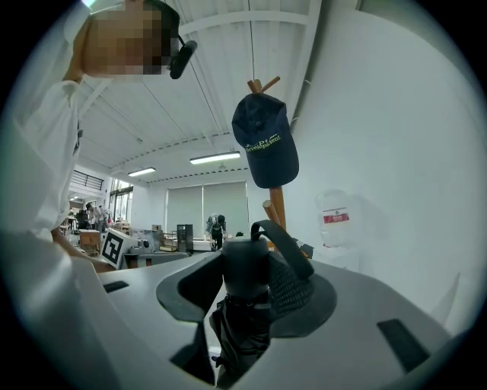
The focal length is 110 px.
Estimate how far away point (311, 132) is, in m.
1.348
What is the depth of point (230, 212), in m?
4.094
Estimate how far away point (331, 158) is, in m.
1.026
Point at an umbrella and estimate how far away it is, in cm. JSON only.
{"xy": [245, 282], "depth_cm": 9.4}
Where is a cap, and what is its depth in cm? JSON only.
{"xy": [265, 148], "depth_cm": 24.1}
